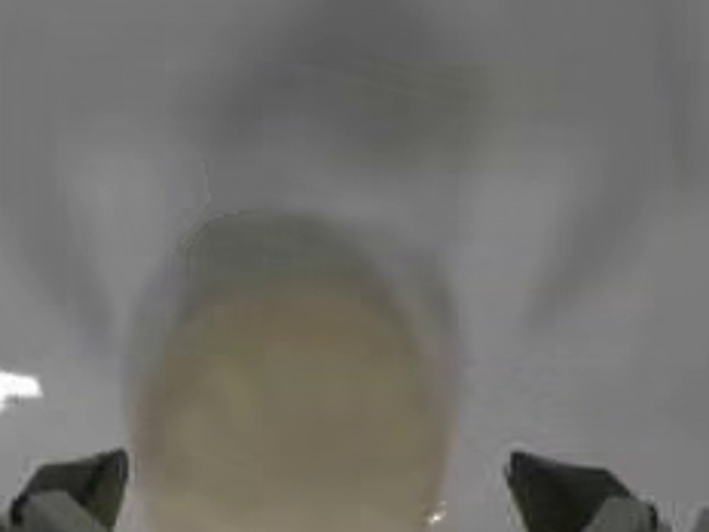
- need distance the baozi at x=291, y=411 to the point at x=38, y=264
- 7.7 centimetres
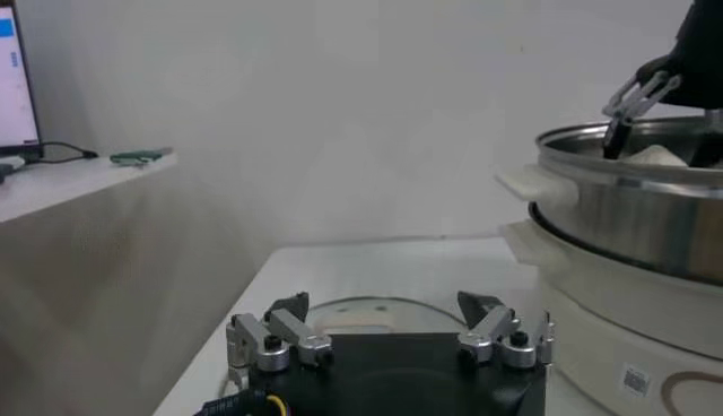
- need distance the cover at x=362, y=312 to the point at x=536, y=32
- 51.0 centimetres
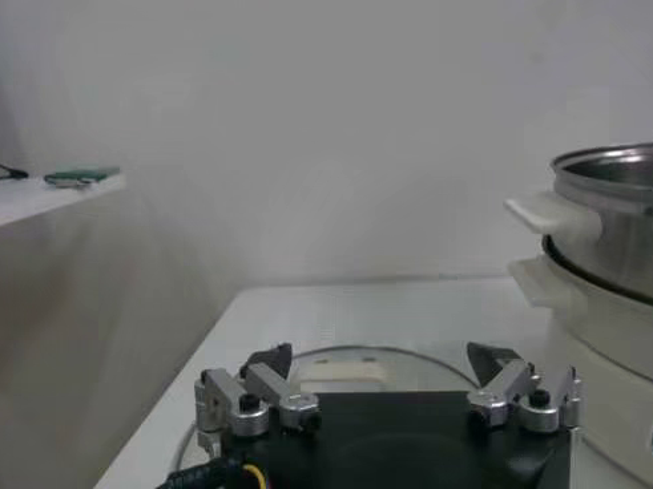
- need distance the cover at x=342, y=372 to the point at x=641, y=275
- 22.6 centimetres
